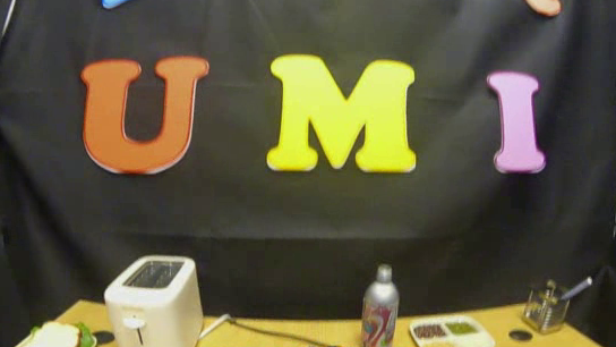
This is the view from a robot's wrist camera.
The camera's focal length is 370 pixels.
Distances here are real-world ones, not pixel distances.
[request] Distance from the spot at pixel 52,92 to the spot at pixel 314,303?
[reply] 90.4 cm
[request] Estimate the camera's range to the spot at pixel 111,233.
[reply] 76.0 cm
[request] depth from camera for the spot at pixel 238,152
[reply] 79.6 cm
[request] What's the distance to the spot at pixel 489,292 from the camera position?
[reply] 79.7 cm
